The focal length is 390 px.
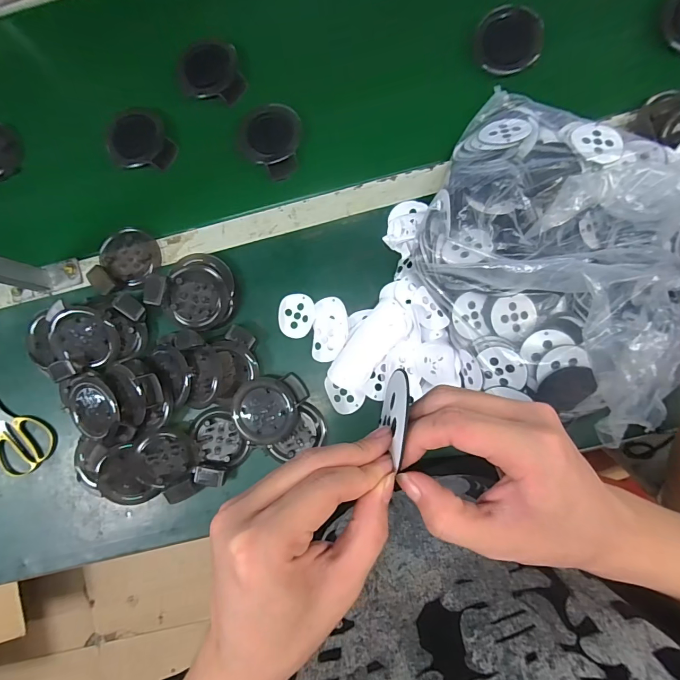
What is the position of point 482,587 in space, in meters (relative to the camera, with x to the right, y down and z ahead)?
(0.083, 0.144, 0.220)

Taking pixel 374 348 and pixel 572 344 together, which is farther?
pixel 374 348

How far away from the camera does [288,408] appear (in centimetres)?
52.1

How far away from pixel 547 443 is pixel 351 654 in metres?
0.169

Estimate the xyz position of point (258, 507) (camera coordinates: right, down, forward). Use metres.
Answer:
(-0.036, 0.074, 0.167)

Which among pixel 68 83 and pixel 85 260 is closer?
pixel 85 260

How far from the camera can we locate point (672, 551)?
19.3 cm

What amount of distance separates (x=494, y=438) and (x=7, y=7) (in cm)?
91.8

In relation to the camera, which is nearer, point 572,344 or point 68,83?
point 572,344

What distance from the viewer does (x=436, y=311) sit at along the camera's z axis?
1.714 ft

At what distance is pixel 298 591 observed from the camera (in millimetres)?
157

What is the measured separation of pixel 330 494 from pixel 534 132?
52.9 cm

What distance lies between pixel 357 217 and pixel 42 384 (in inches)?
20.73

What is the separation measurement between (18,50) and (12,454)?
0.661 m

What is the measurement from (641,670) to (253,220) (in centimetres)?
57.6

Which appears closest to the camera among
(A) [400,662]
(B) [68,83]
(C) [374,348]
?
(A) [400,662]

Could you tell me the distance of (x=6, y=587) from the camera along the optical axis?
1.050m

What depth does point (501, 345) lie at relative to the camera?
1.514 feet

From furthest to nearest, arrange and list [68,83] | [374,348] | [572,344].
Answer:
[68,83] → [374,348] → [572,344]

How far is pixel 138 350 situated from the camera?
21.91 inches

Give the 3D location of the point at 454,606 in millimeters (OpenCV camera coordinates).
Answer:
(65, 152, 215)

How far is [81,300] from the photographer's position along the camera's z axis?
565 millimetres

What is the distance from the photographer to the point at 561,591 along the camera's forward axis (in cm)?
20.8
